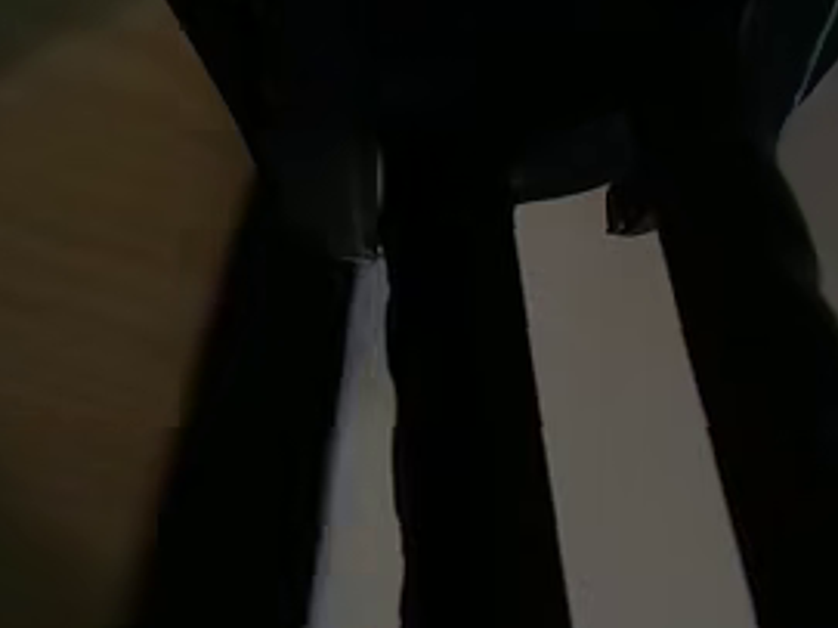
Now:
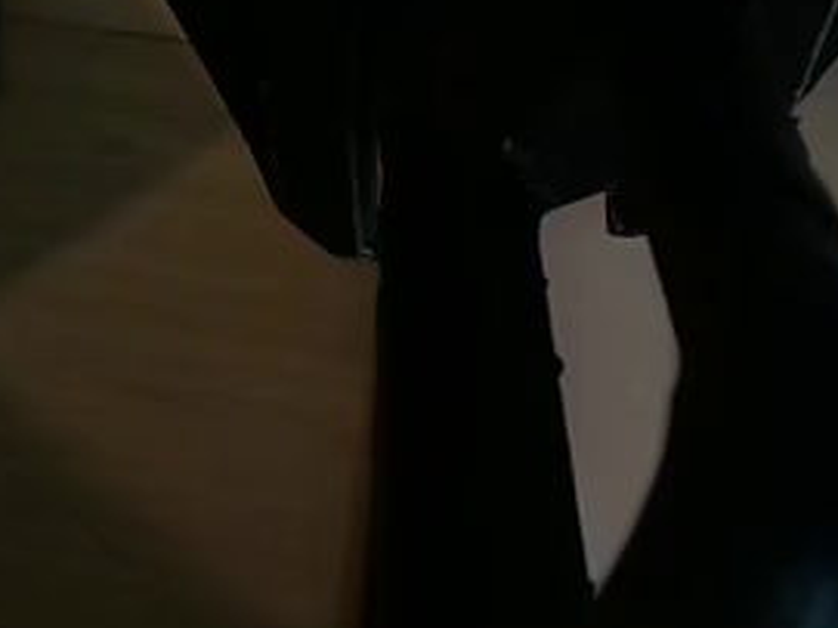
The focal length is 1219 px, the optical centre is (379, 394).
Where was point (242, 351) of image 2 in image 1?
[84, 257]
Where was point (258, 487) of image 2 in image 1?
[79, 397]
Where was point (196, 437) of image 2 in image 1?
[24, 336]
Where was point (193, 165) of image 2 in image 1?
[63, 57]
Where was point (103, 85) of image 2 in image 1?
out of view
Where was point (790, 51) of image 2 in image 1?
on the gripper
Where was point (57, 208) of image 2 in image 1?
out of view
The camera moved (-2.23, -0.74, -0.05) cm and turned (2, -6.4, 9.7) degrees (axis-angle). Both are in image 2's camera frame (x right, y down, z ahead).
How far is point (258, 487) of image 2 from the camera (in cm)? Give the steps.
In image 1: (79, 397)
Lens distortion: small
With the camera's turn undone = (79, 397) rotated by (-2, 6.4, -9.7) degrees = (227, 477)
Shift in x = 227 − 258 = -31 px
Pixels from centre = 227 − 379 = -152 px
Depth = (focal length × move right − pixels from centre × move ahead) / shift = (1219 × (-2.23) − (-152) × (-0.05)) / (-31) = (-2718.37 − 7.6) / (-31) = -2725.97 / (-31) = 87.9 cm
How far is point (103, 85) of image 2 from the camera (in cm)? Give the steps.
In image 1: out of view, so can't triangulate
Estimated depth ≈ 75.7 cm
